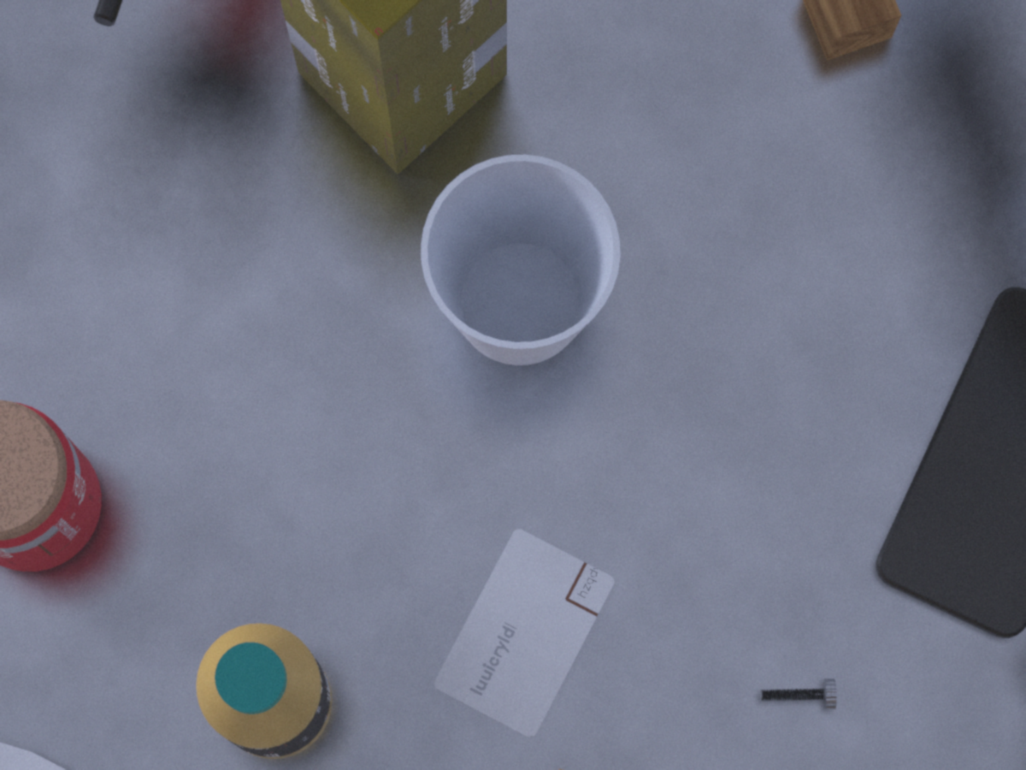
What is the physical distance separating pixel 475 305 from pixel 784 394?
0.510 feet

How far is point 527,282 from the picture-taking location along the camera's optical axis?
136.8 centimetres

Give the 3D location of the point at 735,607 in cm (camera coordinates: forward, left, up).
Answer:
(134.2, -10.6, -10.6)

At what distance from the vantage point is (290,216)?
54.26 inches

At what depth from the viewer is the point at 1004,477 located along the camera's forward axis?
1.346m

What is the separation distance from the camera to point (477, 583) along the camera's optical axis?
134.4 centimetres

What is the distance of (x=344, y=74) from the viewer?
4.237ft

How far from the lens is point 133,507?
1351mm

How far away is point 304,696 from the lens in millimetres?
1235

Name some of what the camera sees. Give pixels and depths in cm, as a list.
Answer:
- cup (520, 256): 137.1 cm
- phone (972, 489): 134.5 cm

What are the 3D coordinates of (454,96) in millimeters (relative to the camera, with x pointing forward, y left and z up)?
(1345, 28, 138)

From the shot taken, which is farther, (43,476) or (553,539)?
(553,539)

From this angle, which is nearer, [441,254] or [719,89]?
[441,254]

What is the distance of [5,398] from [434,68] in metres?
0.271

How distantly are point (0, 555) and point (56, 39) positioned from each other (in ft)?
0.894

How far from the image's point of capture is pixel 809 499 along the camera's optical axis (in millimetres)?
1352

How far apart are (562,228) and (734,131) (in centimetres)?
11.2
